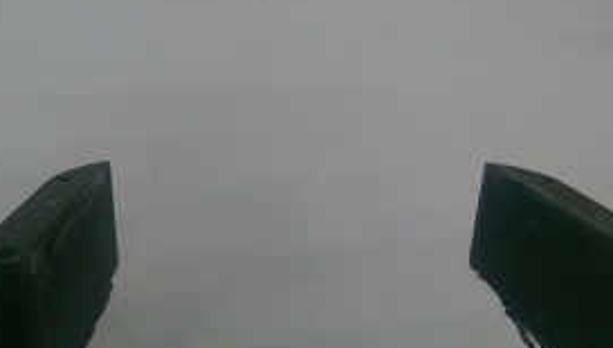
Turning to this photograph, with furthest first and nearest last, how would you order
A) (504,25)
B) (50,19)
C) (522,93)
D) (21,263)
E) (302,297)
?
(504,25), (522,93), (50,19), (302,297), (21,263)

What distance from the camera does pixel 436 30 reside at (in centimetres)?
21.7

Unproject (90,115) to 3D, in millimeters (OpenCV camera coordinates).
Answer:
(-71, -19, 154)

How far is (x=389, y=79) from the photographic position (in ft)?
0.635

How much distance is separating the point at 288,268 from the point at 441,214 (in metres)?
0.055

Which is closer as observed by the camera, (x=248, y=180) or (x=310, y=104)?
(x=248, y=180)

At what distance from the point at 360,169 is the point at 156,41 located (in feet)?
0.291

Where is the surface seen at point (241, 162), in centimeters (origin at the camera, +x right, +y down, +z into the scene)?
(-2.1, -0.4, 15.7)

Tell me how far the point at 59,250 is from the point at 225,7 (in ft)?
0.494

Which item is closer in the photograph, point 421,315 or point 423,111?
point 421,315

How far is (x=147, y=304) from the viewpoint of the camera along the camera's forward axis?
0.126 m

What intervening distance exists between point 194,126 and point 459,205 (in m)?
0.091

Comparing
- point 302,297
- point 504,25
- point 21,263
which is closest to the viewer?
point 21,263

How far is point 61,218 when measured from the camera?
70mm

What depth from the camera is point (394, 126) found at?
0.592 feet

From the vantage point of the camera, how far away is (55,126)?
14.8 cm

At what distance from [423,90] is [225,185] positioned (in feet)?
0.291

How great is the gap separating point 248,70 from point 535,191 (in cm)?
11.8

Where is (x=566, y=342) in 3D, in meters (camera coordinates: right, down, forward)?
(0.041, 0.027, 0.082)

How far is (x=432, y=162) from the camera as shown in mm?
175

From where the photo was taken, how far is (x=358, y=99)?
184 millimetres

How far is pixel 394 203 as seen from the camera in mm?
162

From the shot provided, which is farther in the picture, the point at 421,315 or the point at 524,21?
the point at 524,21
